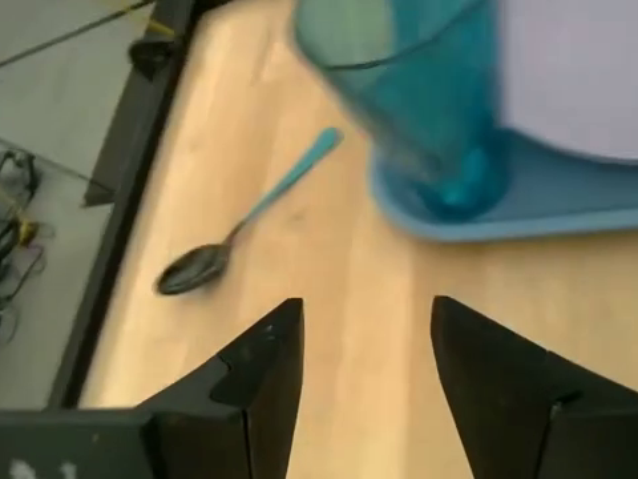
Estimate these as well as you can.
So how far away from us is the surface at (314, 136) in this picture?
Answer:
38.1 cm
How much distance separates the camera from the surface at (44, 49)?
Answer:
318.1 cm
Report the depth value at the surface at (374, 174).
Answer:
30.8 cm
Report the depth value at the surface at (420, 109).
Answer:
18.8 cm
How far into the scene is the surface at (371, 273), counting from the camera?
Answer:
30.2 cm
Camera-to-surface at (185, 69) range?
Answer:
52.7 cm
